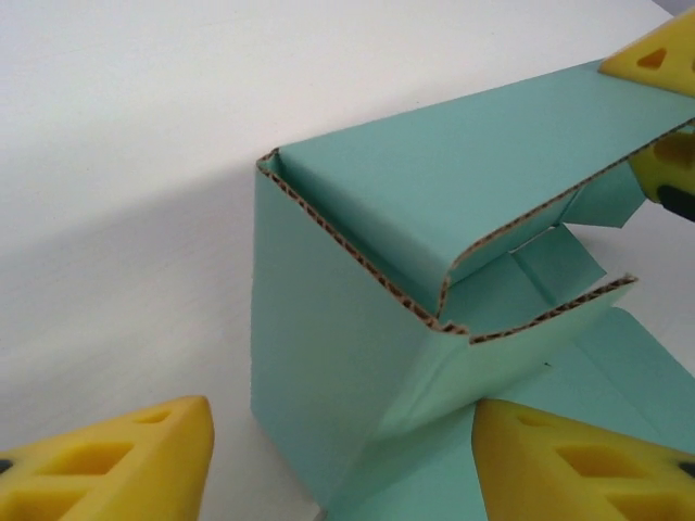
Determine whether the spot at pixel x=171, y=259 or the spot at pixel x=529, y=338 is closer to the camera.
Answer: The spot at pixel x=529, y=338.
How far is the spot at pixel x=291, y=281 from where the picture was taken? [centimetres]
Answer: 7.9 cm.
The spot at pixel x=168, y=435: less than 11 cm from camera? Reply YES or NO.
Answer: YES.
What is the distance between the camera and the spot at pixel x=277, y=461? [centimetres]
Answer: 14.2 cm.
